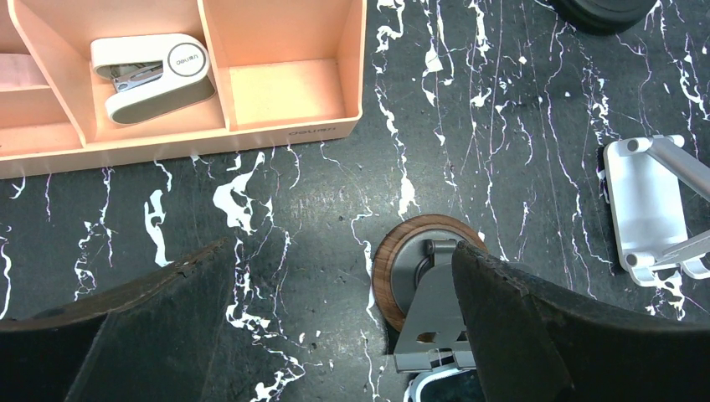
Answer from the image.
What does the white stapler measure across? Use a full sentence.
From the image, the width of the white stapler is estimated at 5.7 cm.
i need the depth for the white stapler
Use a full sentence.
From where the picture was taken, the white stapler is about 20.6 cm away.
